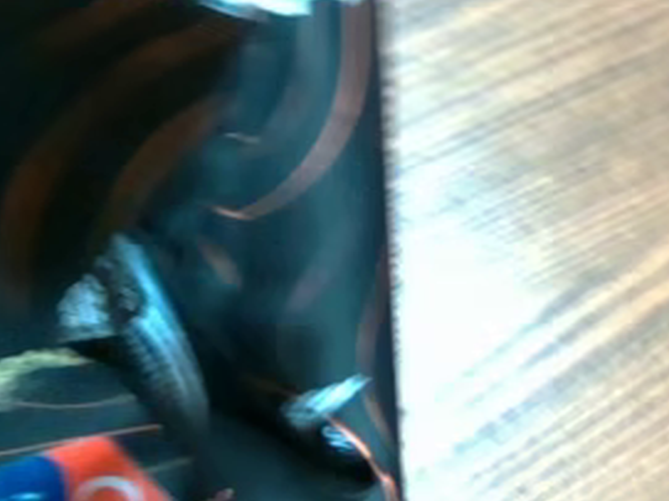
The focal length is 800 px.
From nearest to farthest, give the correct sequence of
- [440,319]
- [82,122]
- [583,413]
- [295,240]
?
[82,122], [295,240], [440,319], [583,413]

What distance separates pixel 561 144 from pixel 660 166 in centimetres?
3.1

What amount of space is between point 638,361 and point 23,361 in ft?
0.541

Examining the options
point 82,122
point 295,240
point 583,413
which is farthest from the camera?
point 583,413

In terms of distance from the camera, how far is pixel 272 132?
0.557 ft

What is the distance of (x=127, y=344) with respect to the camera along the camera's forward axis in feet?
0.573

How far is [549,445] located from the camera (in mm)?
233

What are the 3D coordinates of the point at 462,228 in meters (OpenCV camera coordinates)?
(0.032, -0.005, 0.196)

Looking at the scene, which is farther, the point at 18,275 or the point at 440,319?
the point at 440,319

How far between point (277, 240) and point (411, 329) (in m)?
0.046

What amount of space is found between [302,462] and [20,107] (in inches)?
4.11

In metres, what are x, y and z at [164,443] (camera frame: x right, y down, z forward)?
(-0.039, 0.045, 0.186)

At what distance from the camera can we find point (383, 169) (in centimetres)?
18.4

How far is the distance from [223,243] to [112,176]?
0.087 ft

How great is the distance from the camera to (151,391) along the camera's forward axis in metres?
0.180

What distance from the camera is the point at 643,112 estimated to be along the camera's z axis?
0.195 meters

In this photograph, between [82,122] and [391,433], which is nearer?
[82,122]

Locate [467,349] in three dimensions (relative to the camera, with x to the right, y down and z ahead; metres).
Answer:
(0.036, 0.026, 0.211)

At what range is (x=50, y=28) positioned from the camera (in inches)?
5.97

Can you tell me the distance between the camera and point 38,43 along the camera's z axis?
0.498ft

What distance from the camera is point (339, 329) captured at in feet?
0.632

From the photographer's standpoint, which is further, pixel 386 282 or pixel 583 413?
pixel 583 413
